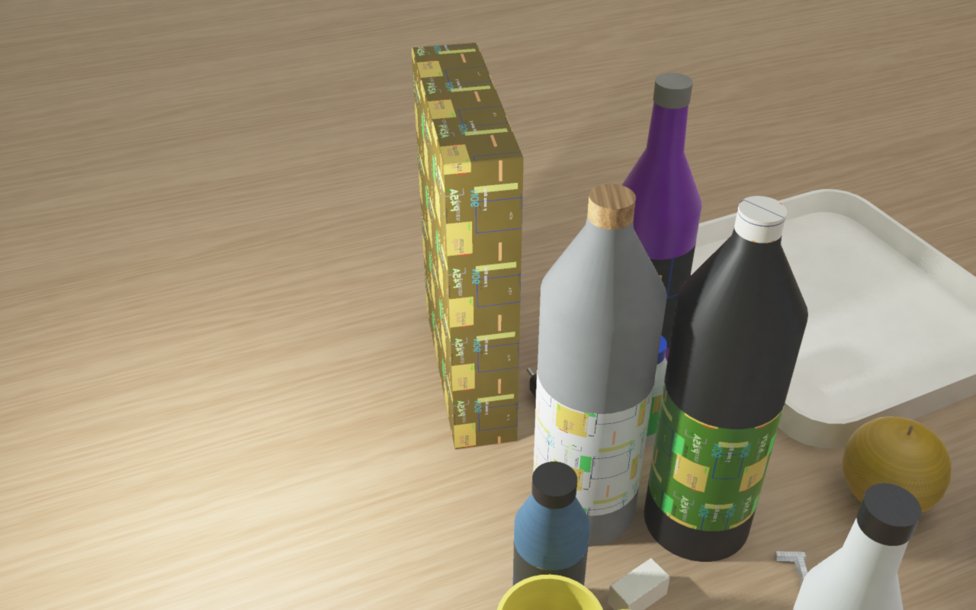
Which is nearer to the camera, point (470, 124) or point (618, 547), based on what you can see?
point (470, 124)

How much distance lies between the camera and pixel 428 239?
0.883 metres

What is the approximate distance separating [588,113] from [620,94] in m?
0.080

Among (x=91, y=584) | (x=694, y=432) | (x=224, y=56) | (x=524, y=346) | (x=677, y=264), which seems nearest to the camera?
(x=694, y=432)

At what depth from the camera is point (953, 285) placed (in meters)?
1.024

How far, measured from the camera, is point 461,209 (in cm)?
69.5

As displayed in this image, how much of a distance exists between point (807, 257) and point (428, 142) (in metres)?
0.521

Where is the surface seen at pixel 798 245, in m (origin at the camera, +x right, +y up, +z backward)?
(0.360, 0.068, -1.095)

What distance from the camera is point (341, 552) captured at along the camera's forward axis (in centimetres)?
77.2

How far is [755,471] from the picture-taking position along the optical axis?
704 mm

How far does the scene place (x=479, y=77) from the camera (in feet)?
2.545

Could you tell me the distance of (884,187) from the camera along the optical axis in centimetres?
119.7

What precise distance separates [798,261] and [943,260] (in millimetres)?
150

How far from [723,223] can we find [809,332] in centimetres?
17.6

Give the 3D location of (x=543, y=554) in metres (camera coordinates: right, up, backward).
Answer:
(0.037, -0.168, -0.636)

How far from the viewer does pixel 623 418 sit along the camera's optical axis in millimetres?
685

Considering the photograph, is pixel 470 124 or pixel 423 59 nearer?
pixel 470 124
